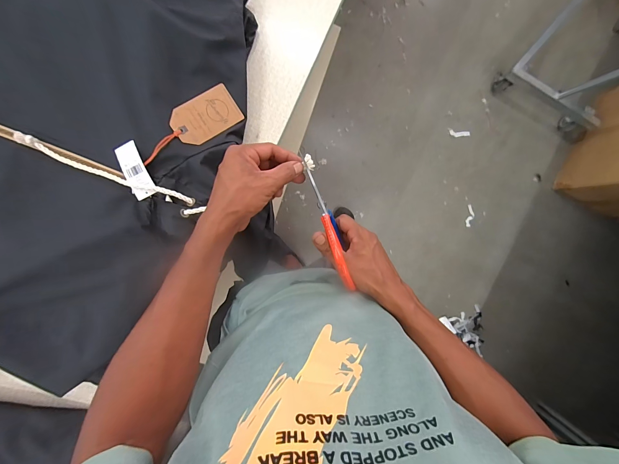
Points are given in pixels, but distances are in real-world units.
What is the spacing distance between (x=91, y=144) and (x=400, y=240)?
1.187 m

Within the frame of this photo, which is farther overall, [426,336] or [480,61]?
[480,61]

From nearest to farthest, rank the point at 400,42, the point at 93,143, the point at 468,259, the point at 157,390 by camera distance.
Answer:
1. the point at 157,390
2. the point at 93,143
3. the point at 400,42
4. the point at 468,259

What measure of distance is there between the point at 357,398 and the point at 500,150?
1.519m

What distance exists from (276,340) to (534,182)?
5.253 feet

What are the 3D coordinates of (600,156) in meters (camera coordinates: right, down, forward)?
(1.233, -0.319, 1.141)

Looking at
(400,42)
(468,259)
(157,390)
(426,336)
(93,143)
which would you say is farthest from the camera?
(468,259)

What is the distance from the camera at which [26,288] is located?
0.396m

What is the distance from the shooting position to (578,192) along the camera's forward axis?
1250mm

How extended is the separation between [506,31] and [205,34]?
1.523m

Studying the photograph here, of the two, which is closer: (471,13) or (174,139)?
(174,139)

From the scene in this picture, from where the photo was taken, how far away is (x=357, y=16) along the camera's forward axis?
119.8cm

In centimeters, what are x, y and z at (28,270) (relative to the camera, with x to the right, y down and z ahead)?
(-39.7, 5.5, 39.7)

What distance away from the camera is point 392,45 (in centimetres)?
122.3

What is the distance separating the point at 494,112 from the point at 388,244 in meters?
0.799

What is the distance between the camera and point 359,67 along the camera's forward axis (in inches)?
48.25

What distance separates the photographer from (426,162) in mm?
1293

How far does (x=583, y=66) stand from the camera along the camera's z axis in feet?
4.226

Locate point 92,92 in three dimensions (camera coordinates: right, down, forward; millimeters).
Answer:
(-299, -193, 387)

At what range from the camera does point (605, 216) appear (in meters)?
1.355

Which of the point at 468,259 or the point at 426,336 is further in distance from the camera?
the point at 468,259

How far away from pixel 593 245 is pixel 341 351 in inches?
75.05

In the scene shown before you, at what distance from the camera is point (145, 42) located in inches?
15.02
